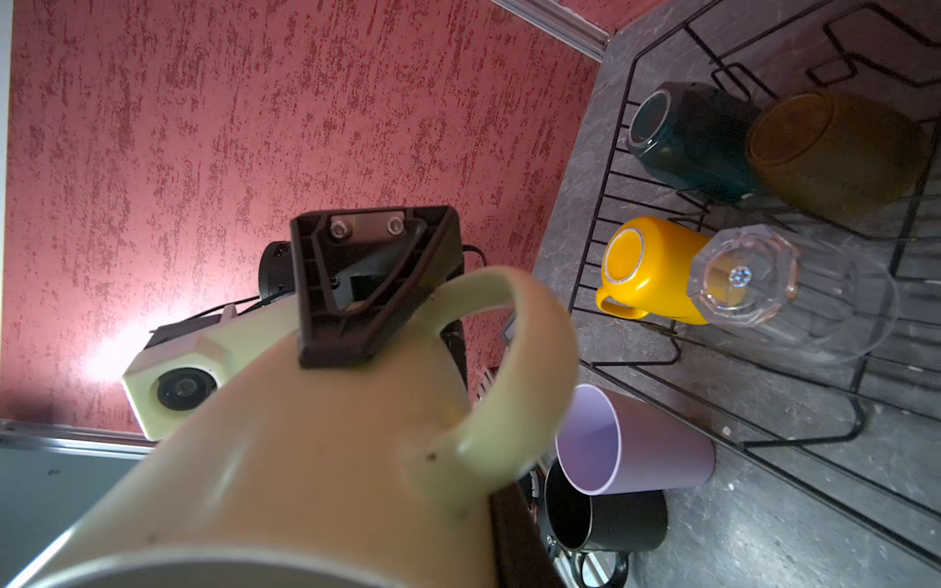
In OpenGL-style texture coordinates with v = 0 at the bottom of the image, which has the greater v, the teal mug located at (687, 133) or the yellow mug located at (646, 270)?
The teal mug.
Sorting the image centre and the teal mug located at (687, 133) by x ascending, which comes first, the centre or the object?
The centre.
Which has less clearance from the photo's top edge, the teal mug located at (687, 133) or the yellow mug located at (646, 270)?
The teal mug.
